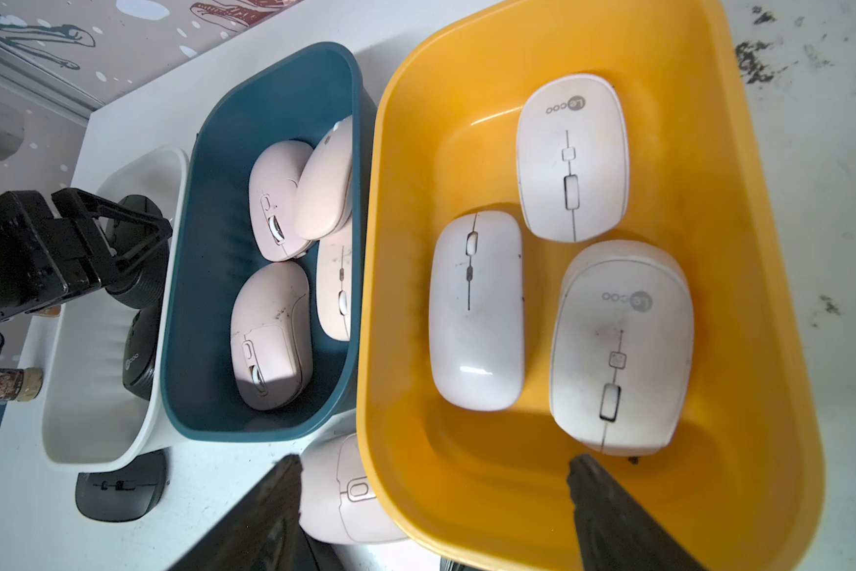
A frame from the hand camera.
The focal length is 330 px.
Horizontal and vertical move so the jaws point at the yellow bin seen at (733, 235)? Answer in cm. Roughly is fine. Spell it out. Answer: Right by eleven centimetres; up by five centimetres
How far ahead, along the approach direction, is the yellow bin seen at (733, 235) from the gripper fingers? Answer in cm. Roughly is fine. Spell it out. Answer: Six centimetres
What distance along the pointing axis separates the jaws from the black mouse seen at (140, 359)? Answer in cm. Roughly is fine. Spell it out. Answer: Seventeen centimetres
On which side, left or right, of the fingers is the black mouse seen at (140, 359)? Answer: Left
Straight-line distance, gripper fingertips to the white bin seen at (86, 411)? Answer in cm. Roughly is fine. Spell it out. Answer: Thirty-eight centimetres
